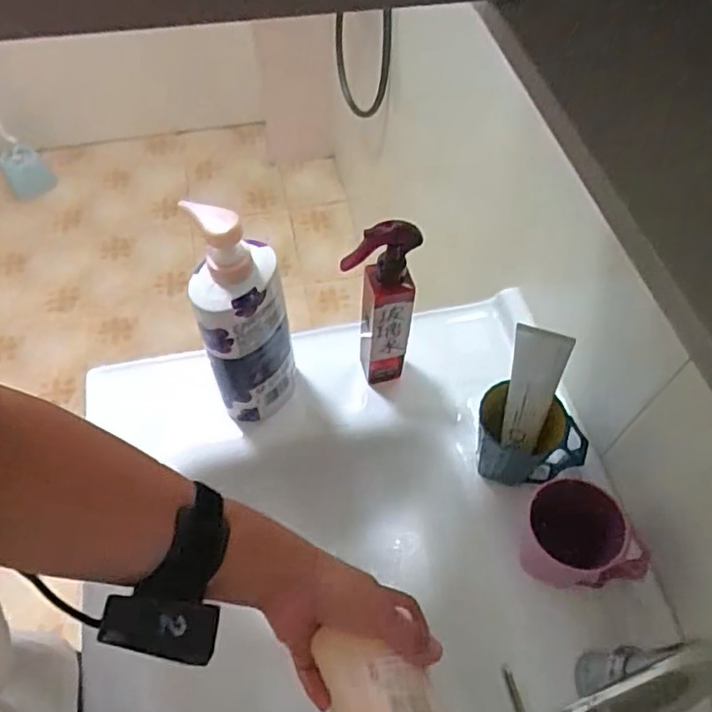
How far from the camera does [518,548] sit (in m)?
0.590

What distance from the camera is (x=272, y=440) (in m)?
0.669

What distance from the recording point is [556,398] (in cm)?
55.1

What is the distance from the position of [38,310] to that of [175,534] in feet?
5.129

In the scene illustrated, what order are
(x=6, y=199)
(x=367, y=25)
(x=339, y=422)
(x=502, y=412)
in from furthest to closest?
1. (x=6, y=199)
2. (x=367, y=25)
3. (x=339, y=422)
4. (x=502, y=412)

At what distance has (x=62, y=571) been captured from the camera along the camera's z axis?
1.242ft

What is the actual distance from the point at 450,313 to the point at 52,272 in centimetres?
143.0

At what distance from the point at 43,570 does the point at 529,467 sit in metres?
0.420

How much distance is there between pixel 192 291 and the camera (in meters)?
0.496

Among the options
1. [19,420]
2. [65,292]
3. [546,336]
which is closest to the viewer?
[19,420]

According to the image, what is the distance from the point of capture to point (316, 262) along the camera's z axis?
5.715ft

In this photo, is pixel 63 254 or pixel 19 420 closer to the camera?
pixel 19 420

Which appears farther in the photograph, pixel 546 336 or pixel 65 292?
pixel 65 292

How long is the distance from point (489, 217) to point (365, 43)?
3.382 ft

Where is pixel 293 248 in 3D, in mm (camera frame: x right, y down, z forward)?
(-176, -307, 1718)

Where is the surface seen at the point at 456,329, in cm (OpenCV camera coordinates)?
(11.4, -3.1, 69.6)

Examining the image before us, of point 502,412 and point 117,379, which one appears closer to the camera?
point 502,412

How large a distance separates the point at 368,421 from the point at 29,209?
1701mm

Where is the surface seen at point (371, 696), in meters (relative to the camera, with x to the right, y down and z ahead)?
(0.011, 0.233, 0.418)

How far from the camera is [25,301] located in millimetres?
1738

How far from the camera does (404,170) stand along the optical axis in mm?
1928

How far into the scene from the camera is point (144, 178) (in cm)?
183.2

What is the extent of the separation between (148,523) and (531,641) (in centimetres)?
37.0
